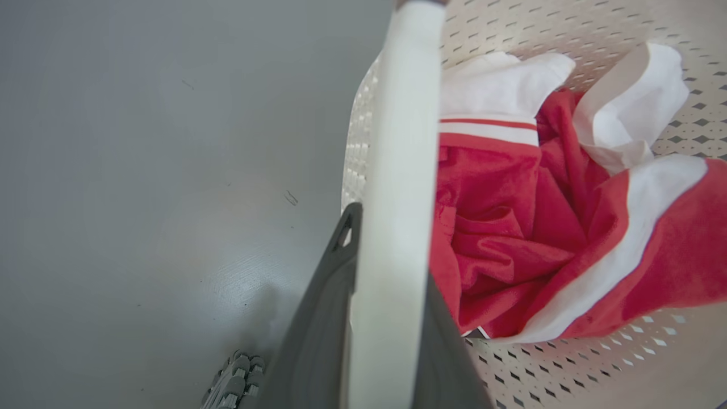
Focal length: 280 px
The spot at 579,86 is farther from the camera than the spot at 637,61 by 31 millimeters.
The spot at 644,41 lies at a distance from the spot at 579,86 of about 38 millimeters.
The z-distance from the camera to the spot at 644,41 is 145 millimeters.
